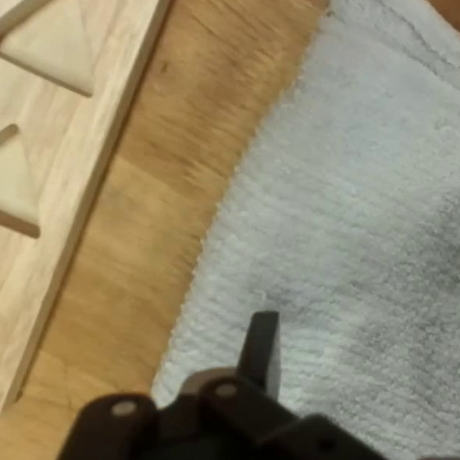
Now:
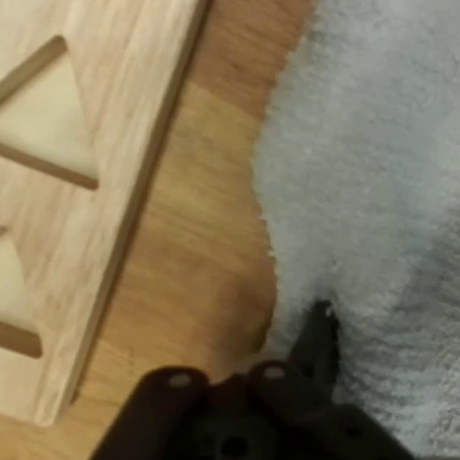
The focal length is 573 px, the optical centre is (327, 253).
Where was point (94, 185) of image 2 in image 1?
[36, 234]
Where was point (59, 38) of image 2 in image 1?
[13, 125]
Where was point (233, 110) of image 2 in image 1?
[150, 179]
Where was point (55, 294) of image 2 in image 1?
[4, 316]
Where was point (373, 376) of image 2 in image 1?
hidden
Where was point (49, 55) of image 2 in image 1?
[5, 136]
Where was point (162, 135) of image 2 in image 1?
[93, 196]
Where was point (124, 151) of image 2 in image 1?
[60, 210]
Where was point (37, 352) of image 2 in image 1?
out of view
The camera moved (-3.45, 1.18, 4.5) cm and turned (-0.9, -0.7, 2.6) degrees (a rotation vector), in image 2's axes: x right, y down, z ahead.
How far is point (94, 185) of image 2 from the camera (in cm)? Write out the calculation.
In image 1: (36, 234)
Lens distortion: small
Corrected for the turn = (36, 234) rotated by (0.9, 0.7, -2.6) degrees = (44, 238)
Shift in y = 238 - 185 = 53 px
Pixels from centre = 238 - 253 = -15 px
Depth = (focal length * move down - pixels from centre * move ahead) / shift = (573 * 1.18 - (-15) * 4.5) / 53 = (676.14 - (-67.5)) / 53 = 743.64 / 53 = 14.0 cm
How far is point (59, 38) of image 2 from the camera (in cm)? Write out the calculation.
In image 1: (13, 125)
Lens distortion: small
Corrected for the turn = (13, 125) rotated by (0.9, 0.7, -2.6) degrees = (15, 131)
Shift in y = 131 - 38 = 93 px
Pixels from centre = 131 - 253 = -122 px
Depth = (focal length * move down - pixels from centre * move ahead) / shift = (573 * 1.18 - (-122) * 4.5) / 93 = (676.14 - (-549)) / 93 = 1225.14 / 93 = 13.2 cm
